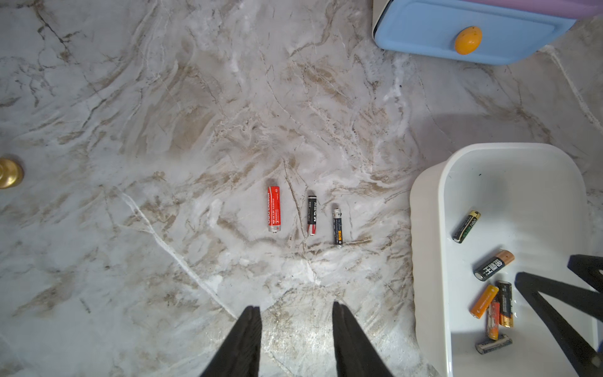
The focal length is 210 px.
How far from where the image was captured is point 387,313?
10.09 inches

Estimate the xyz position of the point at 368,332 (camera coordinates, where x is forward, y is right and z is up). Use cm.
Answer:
(25.3, 8.5, -15.2)

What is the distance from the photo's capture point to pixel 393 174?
0.870 ft

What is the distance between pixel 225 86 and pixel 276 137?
0.264 ft

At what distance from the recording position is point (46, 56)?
23.0cm

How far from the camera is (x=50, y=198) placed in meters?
0.224

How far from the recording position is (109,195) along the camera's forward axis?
9.04 inches

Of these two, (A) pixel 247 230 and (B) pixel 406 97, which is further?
(B) pixel 406 97

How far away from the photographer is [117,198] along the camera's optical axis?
0.230 meters

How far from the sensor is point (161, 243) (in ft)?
0.764

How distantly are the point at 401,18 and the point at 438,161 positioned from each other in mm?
160

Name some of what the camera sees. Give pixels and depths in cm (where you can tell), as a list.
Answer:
- black-and-silver battery [338, 227]: 24.5 cm
- grey battery [492, 343]: 26.0 cm
- small brass knob [10, 171]
- red battery [274, 209]: 23.4 cm

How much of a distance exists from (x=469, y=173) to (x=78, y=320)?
476mm

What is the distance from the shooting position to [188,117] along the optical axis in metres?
0.242

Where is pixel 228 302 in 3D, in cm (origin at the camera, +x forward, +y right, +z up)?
(23.7, -7.8, -11.1)

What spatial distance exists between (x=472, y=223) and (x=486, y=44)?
0.632ft

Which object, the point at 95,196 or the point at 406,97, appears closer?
the point at 95,196
